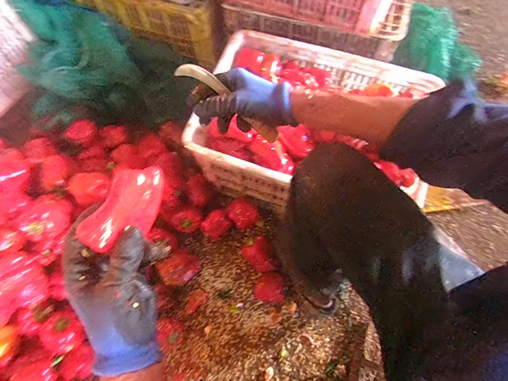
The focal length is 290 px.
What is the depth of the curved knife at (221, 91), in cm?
45.5
